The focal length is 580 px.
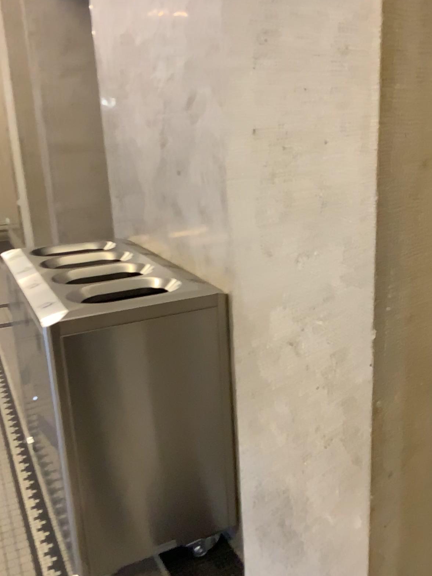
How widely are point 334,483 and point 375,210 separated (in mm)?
556

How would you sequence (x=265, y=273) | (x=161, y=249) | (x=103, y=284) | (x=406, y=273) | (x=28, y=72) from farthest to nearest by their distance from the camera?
(x=28, y=72) → (x=161, y=249) → (x=103, y=284) → (x=265, y=273) → (x=406, y=273)

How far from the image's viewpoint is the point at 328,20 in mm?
924

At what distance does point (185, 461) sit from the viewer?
1.98m

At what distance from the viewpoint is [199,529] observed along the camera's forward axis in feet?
6.81

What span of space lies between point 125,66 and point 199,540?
6.28ft

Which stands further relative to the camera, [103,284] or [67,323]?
[103,284]

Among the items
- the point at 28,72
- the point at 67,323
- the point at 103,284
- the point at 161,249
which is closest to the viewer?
the point at 67,323

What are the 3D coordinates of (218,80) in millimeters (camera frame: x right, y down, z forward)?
(7, -491, 1385)

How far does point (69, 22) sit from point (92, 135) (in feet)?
2.70

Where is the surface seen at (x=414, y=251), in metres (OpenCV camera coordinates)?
(0.33, -0.06, 0.96)

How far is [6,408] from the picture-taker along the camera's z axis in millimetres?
3359

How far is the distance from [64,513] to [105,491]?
0.65 m

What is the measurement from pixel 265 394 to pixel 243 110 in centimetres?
63

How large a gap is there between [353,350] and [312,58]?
1.65ft

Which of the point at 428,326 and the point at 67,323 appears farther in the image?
the point at 67,323

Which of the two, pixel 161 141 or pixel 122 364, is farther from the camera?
pixel 161 141

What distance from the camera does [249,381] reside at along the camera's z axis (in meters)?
1.42

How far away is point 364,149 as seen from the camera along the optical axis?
2.93ft

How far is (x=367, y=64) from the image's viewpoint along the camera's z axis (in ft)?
2.80

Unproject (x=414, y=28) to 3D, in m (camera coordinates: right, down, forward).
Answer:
(0.29, -0.38, 0.85)

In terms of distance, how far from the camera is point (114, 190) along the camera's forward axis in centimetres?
293

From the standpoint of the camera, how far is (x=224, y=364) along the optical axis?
197 cm
